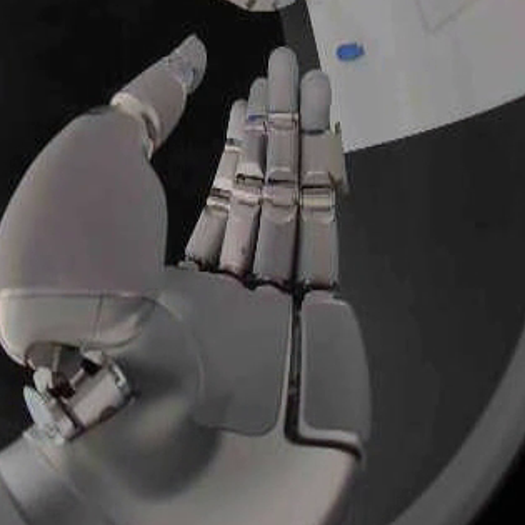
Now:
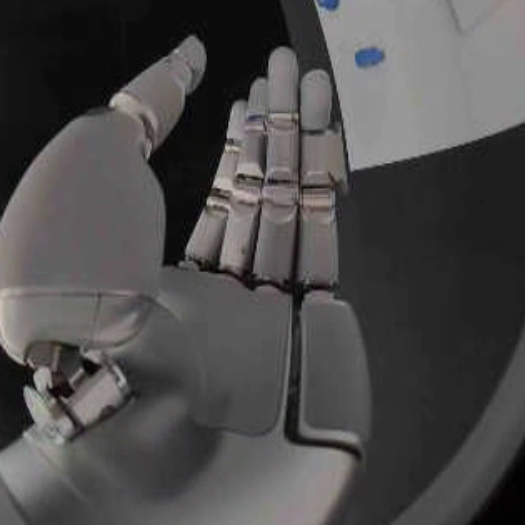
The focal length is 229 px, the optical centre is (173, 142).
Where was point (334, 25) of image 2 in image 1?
[321, 23]
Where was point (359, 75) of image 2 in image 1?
[340, 68]
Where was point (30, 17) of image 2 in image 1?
[32, 5]
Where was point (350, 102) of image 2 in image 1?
[334, 93]
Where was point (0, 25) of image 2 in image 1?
[2, 13]
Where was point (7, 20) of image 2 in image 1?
[8, 8]
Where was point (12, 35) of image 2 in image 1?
[14, 23]
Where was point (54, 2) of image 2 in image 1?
out of view
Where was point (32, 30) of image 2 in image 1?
[34, 18]
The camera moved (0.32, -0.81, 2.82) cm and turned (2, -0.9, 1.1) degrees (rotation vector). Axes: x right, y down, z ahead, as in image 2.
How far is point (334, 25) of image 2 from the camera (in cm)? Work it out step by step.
In image 1: (321, 23)
Lens distortion: too large to triangulate
Depth by eye: about 21.9 cm
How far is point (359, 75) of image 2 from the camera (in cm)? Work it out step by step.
In image 1: (340, 68)
Lens distortion: too large to triangulate
Depth by eye: about 18.9 cm
